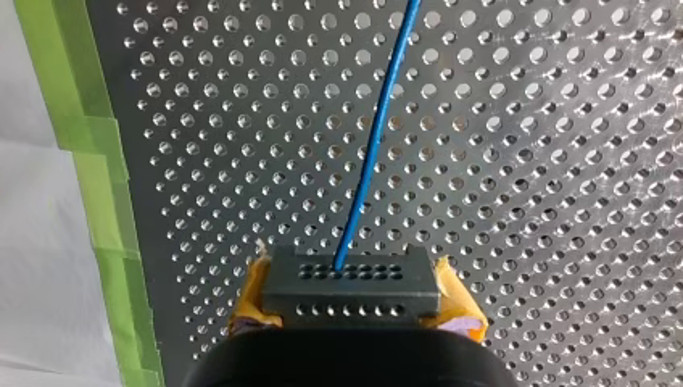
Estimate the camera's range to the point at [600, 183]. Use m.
0.305
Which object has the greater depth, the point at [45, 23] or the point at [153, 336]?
point at [153, 336]
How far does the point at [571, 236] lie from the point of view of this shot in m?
0.323
